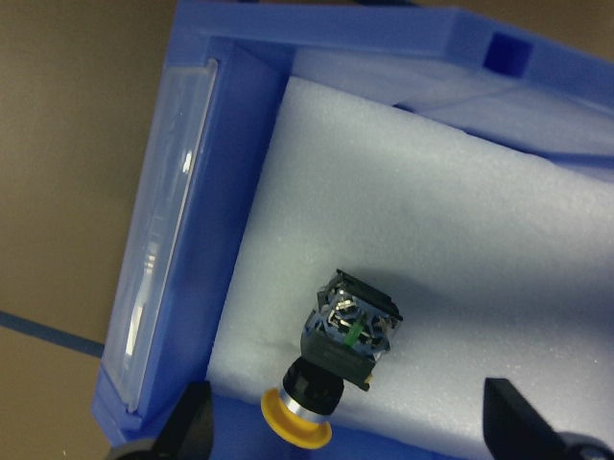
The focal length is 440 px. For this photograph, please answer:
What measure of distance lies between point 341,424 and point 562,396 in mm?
124

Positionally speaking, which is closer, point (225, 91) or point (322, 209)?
point (225, 91)

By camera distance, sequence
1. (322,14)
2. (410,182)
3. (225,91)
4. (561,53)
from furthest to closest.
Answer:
(410,182) > (225,91) > (322,14) > (561,53)

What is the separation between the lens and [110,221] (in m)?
0.239

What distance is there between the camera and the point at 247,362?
24.2 centimetres

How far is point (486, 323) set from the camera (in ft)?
0.776

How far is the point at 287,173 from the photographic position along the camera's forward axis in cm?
21.9

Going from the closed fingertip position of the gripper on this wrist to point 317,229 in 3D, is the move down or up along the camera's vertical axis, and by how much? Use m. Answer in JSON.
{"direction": "up", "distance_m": 0.058}

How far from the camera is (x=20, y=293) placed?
246 mm

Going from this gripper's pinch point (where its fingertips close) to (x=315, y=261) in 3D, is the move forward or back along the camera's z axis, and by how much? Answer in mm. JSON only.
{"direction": "forward", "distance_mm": 70}

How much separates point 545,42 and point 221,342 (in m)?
0.201

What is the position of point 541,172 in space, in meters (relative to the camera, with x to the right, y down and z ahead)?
(0.114, -0.028, 0.220)

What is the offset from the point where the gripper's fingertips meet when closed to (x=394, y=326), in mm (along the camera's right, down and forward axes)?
(29, -11, 56)

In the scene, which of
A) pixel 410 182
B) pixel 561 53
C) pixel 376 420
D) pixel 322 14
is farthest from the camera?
pixel 376 420

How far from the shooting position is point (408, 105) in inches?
7.70

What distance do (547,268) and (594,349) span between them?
0.181ft

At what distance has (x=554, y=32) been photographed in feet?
0.727

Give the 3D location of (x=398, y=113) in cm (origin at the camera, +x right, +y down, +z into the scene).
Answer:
(4.1, -5.5, 21.0)

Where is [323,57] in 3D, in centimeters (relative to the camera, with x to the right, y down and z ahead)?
(0.4, -5.9, 15.2)

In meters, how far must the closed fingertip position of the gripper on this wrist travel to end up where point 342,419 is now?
0.102

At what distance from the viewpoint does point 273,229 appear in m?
0.227

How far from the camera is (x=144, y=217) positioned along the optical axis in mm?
192

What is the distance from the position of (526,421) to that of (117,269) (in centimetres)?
20.9

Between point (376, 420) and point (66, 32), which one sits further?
point (376, 420)

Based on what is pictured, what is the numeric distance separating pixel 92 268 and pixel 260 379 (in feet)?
0.364

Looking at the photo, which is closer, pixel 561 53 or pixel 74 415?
pixel 561 53

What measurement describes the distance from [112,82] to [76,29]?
0.030m
